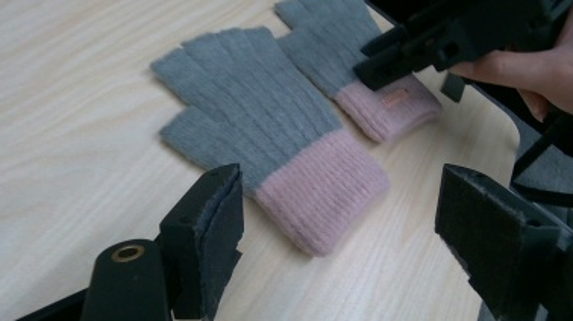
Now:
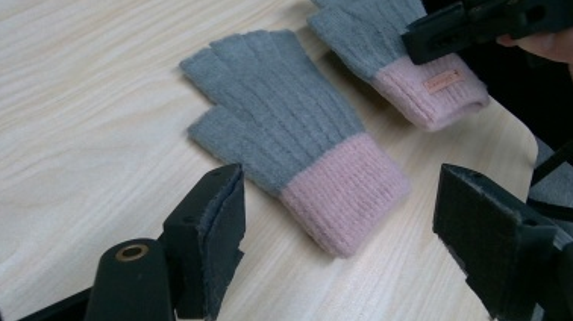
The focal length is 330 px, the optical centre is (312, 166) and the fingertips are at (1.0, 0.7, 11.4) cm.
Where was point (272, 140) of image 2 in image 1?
[246, 139]
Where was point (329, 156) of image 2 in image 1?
[305, 154]
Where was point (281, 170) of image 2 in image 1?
[254, 170]
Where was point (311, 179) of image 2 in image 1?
[286, 178]
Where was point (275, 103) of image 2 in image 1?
[249, 102]
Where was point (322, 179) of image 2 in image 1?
[297, 178]
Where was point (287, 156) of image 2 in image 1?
[261, 156]
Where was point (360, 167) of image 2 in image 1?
[336, 164]
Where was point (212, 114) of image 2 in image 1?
[185, 115]
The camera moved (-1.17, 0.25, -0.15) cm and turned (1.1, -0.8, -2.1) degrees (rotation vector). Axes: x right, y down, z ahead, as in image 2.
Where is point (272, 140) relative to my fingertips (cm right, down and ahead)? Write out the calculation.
Same point in image 1: (246, 139)
Lens distortion: small
Without the rotation = (246, 139) rotated by (-1.1, 0.8, 2.1) degrees = (252, 143)
Disparity in x = 252 − 272 = -20 px
Pixels from centre = 252 − 312 = -60 px
Depth = (focal length × move right − pixels from centre × move ahead) ÷ disparity = (330 × (-1.17) − (-60) × (-0.15)) ÷ (-20) = (-386.1 − 9) ÷ (-20) = -395.1 ÷ (-20) = 19.8 cm
Right of the camera = (x − centre x) × depth ÷ focal length = (272 − 312) × 19.8 ÷ 330 = -2.4 cm
Down from the camera = (y − centre y) × depth ÷ focal length = (140 − 166) × 19.8 ÷ 330 = -1.6 cm
Offset = (right, down, depth) − fingertips = (-2.4, -1.6, 19.8) − (1.0, 0.7, 11.4) = (-3.4, -2.3, 8.4) cm
Would closing now pinch that exact spot? no
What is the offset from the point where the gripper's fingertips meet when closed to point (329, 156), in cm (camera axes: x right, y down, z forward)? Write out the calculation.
Same point in image 1: (305, 154)
Lens distortion: small
Without the rotation = (305, 154) rotated by (-1.1, 0.8, 2.1) degrees = (310, 160)
Disparity in x = 310 − 329 = -19 px
Pixels from centre = 310 − 312 = -2 px
Depth = (focal length × move right − pixels from centre × move ahead) ÷ disparity = (330 × (-1.17) − (-2) × (-0.15)) ÷ (-19) = (-386.1 − 0.3) ÷ (-19) = -386.4 ÷ (-19) = 20.3 cm
Right of the camera = (x − centre x) × depth ÷ focal length = (329 − 312) × 20.3 ÷ 330 = 1.0 cm
Down from the camera = (y − centre y) × depth ÷ focal length = (156 − 166) × 20.3 ÷ 330 = -0.6 cm
Offset = (right, down, depth) − fingertips = (1.0, -0.6, 20.3) − (1.0, 0.7, 11.4) = (0.0, -1.3, 8.9) cm
Would closing now pinch that exact spot? no
